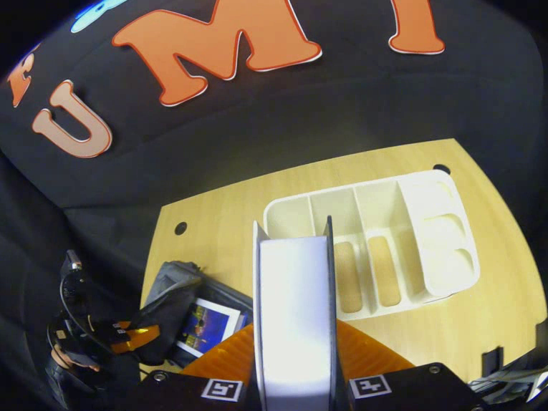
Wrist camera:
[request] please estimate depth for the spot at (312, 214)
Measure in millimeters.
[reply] 429 mm
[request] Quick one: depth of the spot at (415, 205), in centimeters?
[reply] 31.8 cm
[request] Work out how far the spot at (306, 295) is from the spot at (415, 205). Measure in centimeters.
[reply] 30.4 cm
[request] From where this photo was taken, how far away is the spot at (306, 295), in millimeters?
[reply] 106 mm
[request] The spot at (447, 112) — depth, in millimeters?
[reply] 413 mm
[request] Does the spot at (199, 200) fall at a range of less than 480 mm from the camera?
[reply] no
